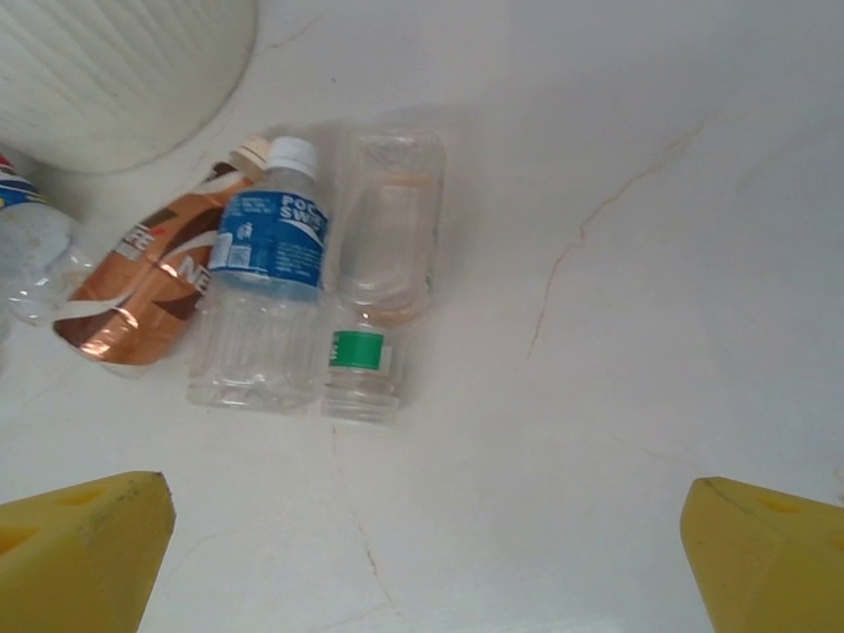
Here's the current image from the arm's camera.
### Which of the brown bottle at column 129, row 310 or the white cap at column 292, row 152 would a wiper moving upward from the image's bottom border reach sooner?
The brown bottle.

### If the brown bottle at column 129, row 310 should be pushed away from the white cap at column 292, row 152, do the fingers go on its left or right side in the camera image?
Right.

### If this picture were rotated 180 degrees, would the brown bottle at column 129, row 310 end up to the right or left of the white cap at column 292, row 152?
Right.

